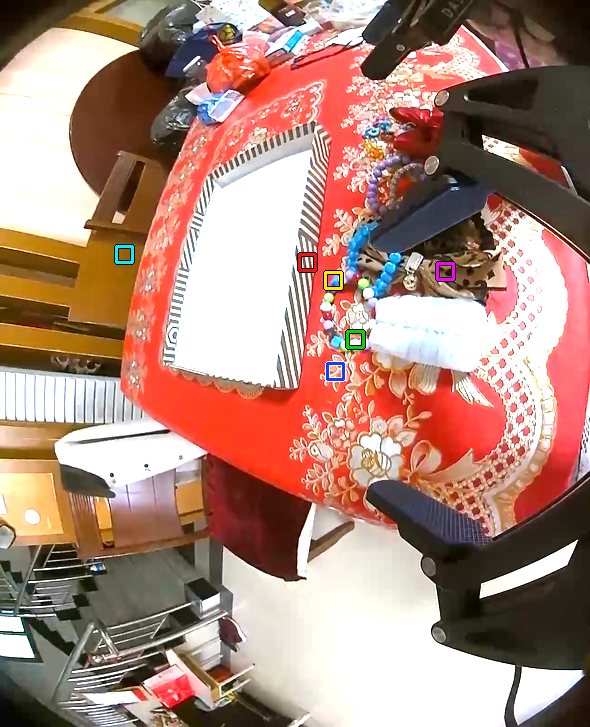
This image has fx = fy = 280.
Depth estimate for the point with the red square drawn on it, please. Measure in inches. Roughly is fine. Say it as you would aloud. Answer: ten inches
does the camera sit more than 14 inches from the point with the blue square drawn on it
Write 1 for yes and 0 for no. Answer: 0
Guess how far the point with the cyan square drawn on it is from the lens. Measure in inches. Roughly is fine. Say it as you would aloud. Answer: thirty-four inches
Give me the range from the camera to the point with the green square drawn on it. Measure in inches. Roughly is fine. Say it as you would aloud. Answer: nine inches
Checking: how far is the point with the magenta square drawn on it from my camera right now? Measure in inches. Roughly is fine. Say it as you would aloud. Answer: seven inches
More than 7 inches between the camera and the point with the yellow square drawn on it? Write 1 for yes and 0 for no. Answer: 1
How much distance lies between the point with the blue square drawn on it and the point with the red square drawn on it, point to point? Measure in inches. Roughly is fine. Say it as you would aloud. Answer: four inches
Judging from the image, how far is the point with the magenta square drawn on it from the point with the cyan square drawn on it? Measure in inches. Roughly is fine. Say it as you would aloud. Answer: forty-four inches
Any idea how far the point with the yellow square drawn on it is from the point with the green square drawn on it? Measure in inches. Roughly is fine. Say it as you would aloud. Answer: two inches
